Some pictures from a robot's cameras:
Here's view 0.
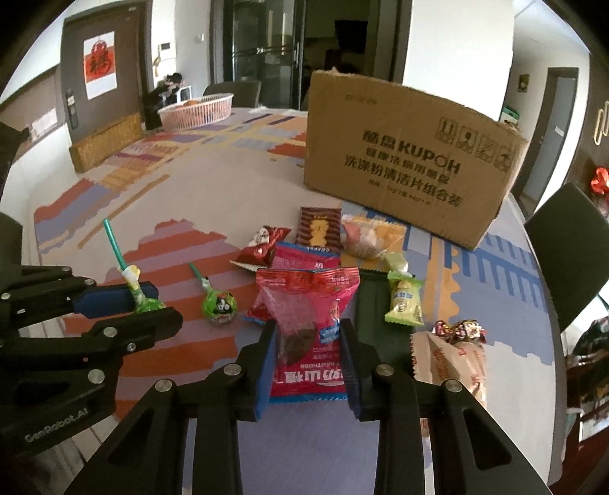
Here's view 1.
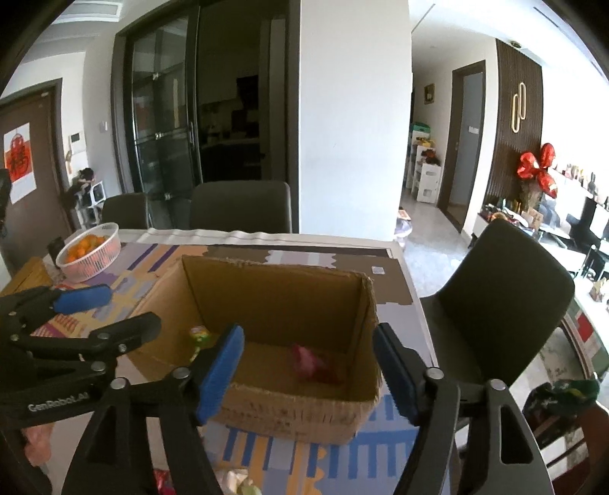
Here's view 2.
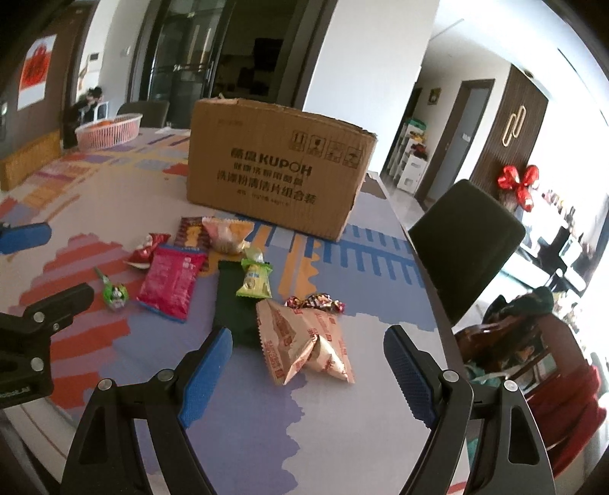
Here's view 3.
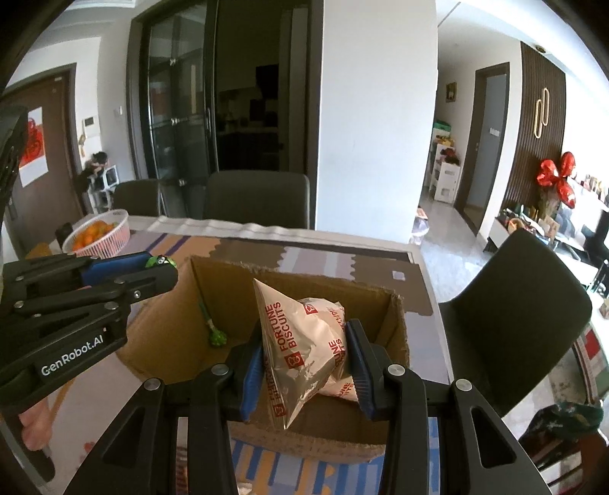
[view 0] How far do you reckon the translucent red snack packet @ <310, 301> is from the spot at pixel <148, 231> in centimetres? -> 23.2 cm
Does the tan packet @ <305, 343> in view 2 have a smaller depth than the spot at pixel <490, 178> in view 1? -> Yep
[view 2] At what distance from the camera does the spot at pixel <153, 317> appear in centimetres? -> 16.7 cm
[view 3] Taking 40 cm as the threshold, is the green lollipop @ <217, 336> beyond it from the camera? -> Nope
